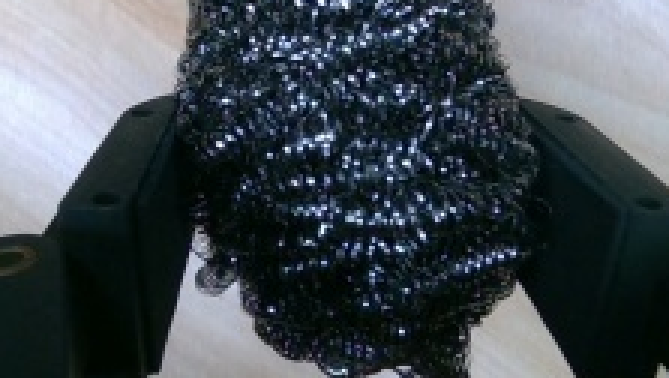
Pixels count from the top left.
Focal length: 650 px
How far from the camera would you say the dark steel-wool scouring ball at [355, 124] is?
6.8 cm or so.

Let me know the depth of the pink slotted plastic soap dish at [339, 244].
This photo doesn't show any pink slotted plastic soap dish.

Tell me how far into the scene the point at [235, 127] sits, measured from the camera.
Around 7.1 cm.

